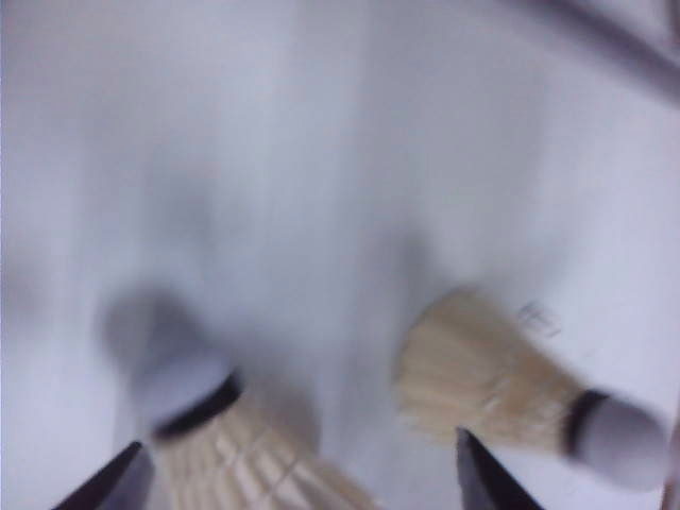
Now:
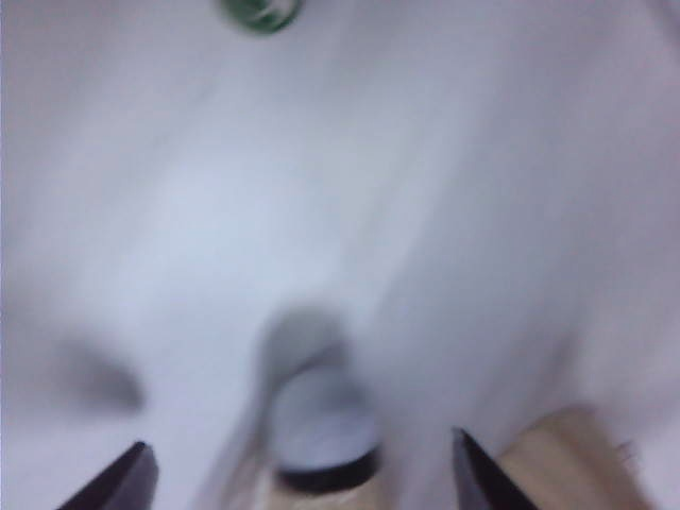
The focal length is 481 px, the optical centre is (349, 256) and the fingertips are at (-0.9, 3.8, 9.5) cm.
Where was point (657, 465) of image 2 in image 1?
[572, 314]
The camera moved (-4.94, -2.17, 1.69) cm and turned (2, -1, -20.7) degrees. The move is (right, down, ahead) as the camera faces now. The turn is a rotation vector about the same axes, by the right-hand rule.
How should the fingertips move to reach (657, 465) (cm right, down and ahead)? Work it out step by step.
Same point in image 1: (572, 314)
Lens distortion: small
Corrected for the turn = (572, 314) rotated by (-2, 1, 20.7) degrees = (545, 409)
Shift in x = 545 - 657 = -112 px
Pixels from centre = 545 - 349 = 196 px
Depth = (focal length * move right - pixels from centre * move ahead) / shift = (481 * (-4.94) - 196 * 1.69) / (-112) = (-2376.14 - 331.24) / (-112) = -2707.38 / (-112) = 24.2 cm
Right of the camera = (x - centre x) * depth / focal length = (657 - 349) * 24.2 / 481 = 15.5 cm
Down from the camera = (y - centre y) * depth / focal length = (465 - 256) * 24.2 / 481 = 10.5 cm
Offset = (right, down, depth) - fingertips = (15.5, 10.5, 24.2) - (-0.9, 3.8, 9.5) = (16.4, 6.7, 14.7) cm
Between the fingers? no
